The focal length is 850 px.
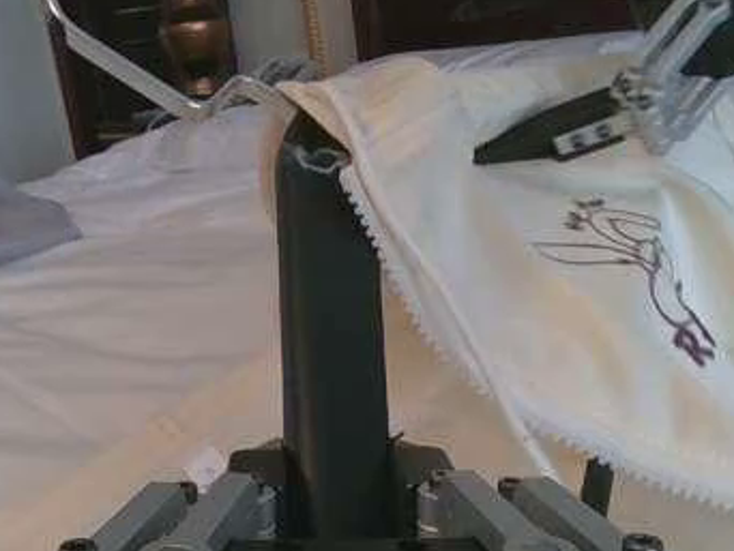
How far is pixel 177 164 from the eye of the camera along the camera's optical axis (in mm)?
1404

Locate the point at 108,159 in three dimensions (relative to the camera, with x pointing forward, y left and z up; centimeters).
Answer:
(158.6, 49.7, 22.3)

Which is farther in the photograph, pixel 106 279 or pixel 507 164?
pixel 106 279

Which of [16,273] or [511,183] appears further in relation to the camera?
[16,273]

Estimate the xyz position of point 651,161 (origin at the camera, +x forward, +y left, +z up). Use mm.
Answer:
(356, -115, 46)

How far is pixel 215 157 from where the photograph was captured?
1332 millimetres

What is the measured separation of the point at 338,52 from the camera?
248.1 centimetres

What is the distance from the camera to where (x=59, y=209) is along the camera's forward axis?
39.67 inches

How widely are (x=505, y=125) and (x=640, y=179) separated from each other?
0.195 feet

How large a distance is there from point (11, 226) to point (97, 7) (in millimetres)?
2813

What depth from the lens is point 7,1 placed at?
332.8 cm

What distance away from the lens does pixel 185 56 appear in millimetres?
2503

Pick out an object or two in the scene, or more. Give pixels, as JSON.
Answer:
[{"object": "printed motif", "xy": [636, 256]}, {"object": "clothes hanger", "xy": [127, 73]}]

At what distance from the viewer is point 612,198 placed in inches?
13.59

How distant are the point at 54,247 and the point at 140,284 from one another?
25.6cm

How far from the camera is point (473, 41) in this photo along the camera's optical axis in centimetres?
213.8

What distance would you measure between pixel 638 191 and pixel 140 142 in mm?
1401
